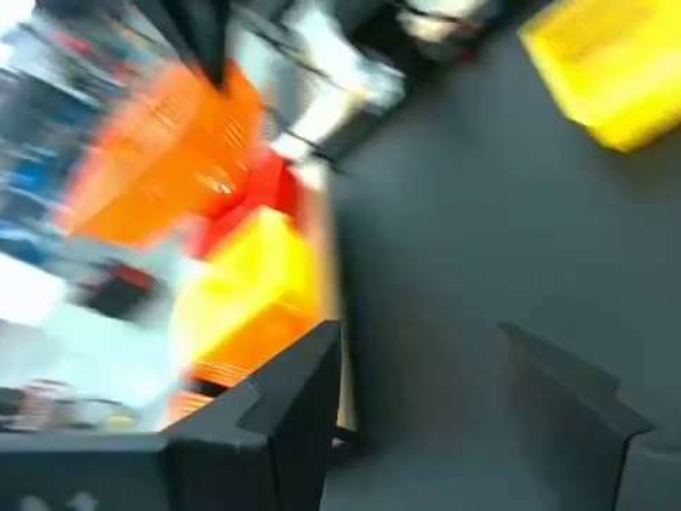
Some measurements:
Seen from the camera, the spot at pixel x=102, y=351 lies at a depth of 374.9 cm.
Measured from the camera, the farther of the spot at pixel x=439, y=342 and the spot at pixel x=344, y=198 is the spot at pixel x=344, y=198.
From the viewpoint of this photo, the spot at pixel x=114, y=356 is 353.0 cm away.
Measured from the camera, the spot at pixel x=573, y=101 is 34.7 cm away.
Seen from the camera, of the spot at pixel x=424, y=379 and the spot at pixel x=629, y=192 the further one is the spot at pixel x=424, y=379.
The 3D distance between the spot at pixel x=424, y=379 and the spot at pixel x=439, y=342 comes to 3.4 cm.
